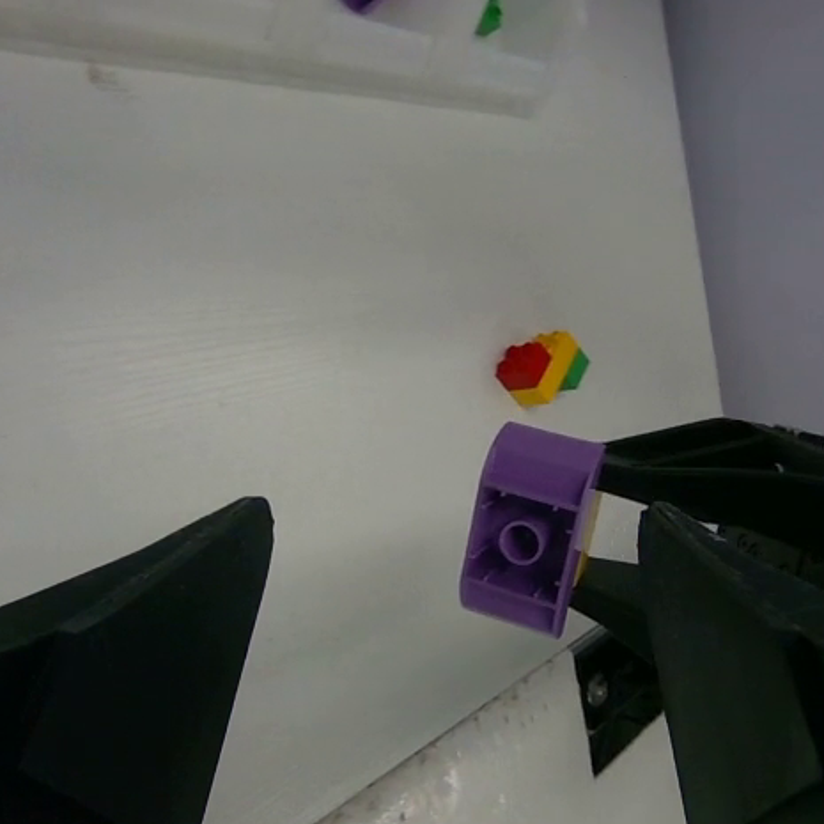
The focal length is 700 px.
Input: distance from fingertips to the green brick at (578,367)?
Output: The green brick at (578,367) is 43.6 cm away.
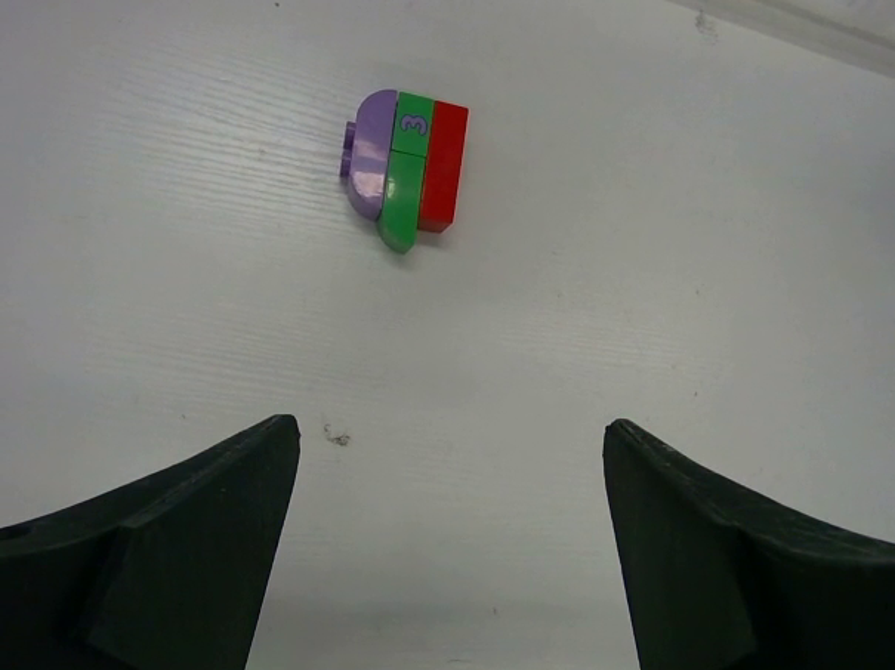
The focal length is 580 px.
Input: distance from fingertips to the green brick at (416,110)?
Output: The green brick at (416,110) is 21.2 cm away.
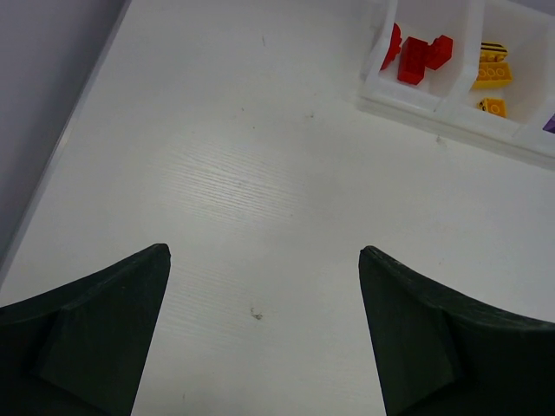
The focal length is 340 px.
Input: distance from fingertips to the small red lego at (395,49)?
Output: The small red lego at (395,49) is 44.2 cm away.
